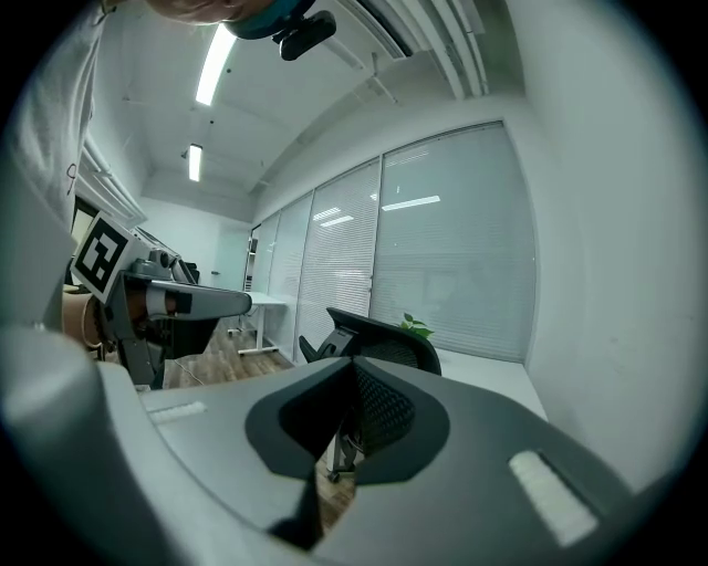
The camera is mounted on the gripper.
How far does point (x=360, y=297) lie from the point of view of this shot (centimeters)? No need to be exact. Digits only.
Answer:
136
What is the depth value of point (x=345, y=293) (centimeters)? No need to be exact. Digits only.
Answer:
147
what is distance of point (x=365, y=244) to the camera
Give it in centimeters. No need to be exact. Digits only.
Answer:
138
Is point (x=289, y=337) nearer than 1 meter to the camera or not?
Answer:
No
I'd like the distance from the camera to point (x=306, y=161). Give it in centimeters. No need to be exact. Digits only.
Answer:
228
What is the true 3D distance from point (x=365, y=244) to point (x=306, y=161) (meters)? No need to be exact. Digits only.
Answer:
2.00
